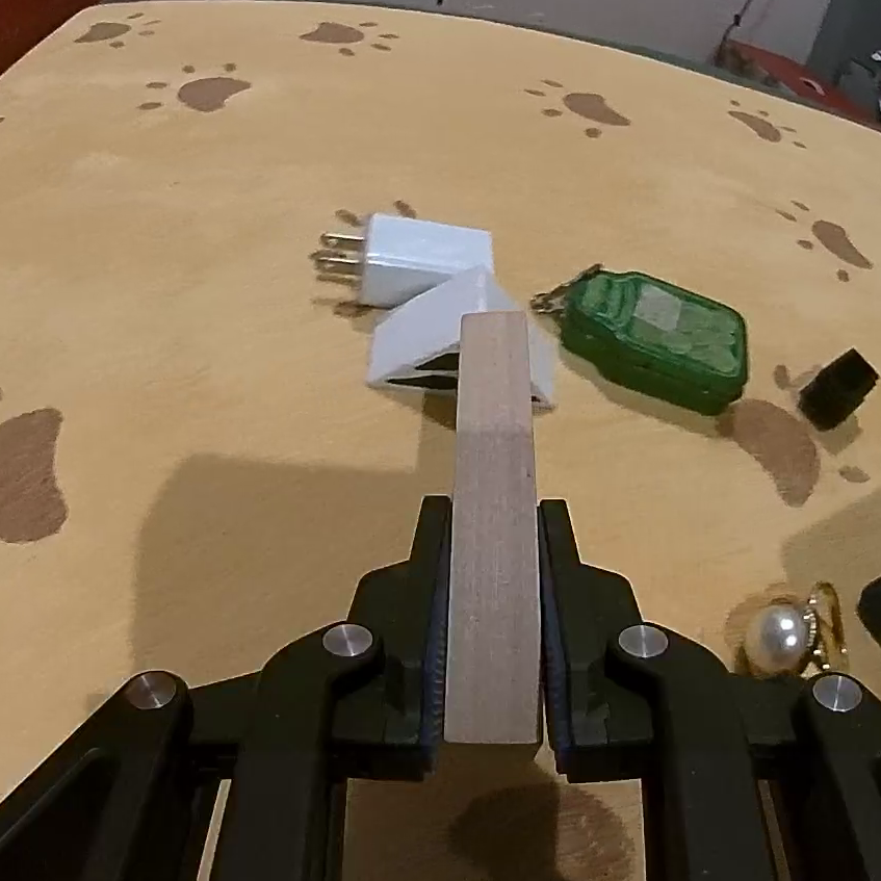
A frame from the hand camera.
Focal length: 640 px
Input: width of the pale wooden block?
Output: Approximately 15 millimetres.
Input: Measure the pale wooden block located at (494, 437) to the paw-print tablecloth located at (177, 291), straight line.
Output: Approximately 140 millimetres.
